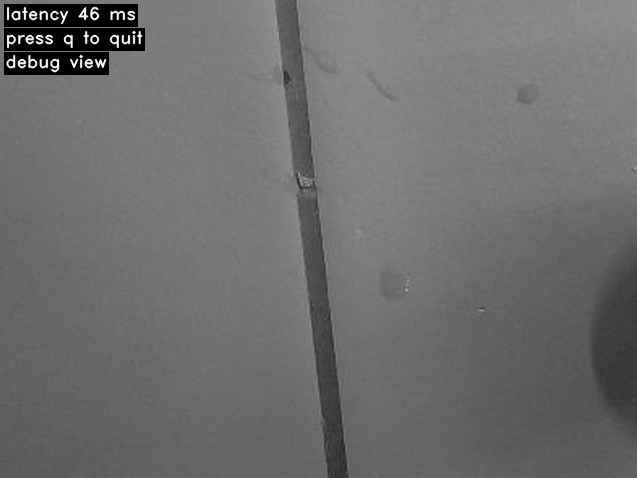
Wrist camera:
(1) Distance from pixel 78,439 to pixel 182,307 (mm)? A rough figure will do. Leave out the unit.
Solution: 83
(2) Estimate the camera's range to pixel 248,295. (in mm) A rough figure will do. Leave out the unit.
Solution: 359
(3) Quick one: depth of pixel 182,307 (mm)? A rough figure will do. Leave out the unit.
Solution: 358
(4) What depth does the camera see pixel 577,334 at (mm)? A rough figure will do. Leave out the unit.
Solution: 365
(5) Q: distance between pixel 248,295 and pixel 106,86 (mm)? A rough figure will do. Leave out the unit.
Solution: 119
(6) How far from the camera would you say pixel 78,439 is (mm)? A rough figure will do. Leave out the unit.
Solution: 359
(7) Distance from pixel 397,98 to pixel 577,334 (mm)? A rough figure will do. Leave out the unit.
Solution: 141
